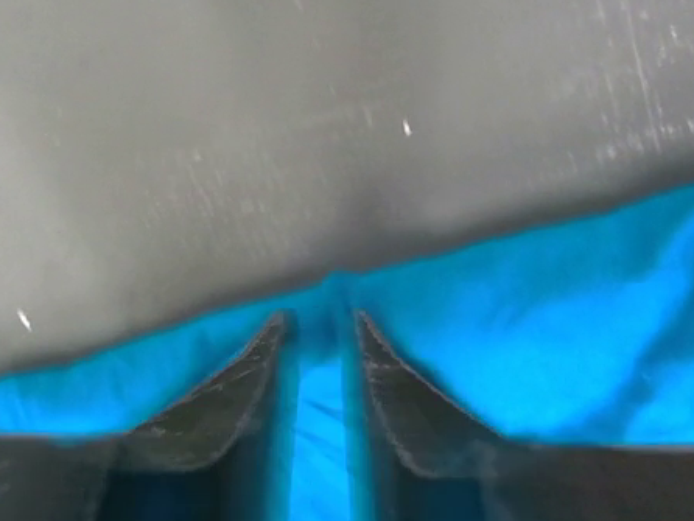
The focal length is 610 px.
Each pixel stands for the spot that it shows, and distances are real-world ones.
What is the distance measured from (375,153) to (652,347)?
9.0 centimetres

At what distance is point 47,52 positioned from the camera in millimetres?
188

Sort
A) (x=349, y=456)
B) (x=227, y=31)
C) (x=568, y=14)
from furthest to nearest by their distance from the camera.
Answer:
(x=349, y=456) → (x=227, y=31) → (x=568, y=14)

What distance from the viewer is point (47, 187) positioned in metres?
0.21

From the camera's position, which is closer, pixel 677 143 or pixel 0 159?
pixel 677 143

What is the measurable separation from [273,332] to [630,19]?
0.384 feet

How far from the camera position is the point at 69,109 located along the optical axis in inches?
7.67

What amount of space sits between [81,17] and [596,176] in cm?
15.9

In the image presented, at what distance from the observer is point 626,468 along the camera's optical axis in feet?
0.11

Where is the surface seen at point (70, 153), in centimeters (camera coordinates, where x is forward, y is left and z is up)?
(20.1, 9.3, 3.6)

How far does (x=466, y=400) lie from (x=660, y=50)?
106 mm

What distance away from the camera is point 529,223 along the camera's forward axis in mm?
177

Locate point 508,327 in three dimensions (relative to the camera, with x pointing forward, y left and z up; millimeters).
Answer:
(163, -43, -18)

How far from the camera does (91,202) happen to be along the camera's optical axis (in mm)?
208

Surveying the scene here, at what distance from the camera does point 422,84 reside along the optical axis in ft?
0.55

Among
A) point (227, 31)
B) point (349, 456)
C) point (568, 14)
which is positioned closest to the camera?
point (568, 14)

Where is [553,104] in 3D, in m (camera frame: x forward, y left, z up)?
(0.163, -0.055, 0.042)

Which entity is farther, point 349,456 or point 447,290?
point 349,456

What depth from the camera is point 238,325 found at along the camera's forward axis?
19.8 centimetres

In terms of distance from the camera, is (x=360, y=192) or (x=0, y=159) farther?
(x=0, y=159)

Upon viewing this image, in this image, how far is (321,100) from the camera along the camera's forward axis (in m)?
0.18

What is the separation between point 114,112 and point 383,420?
0.15m

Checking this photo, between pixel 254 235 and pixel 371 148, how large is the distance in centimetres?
4.9
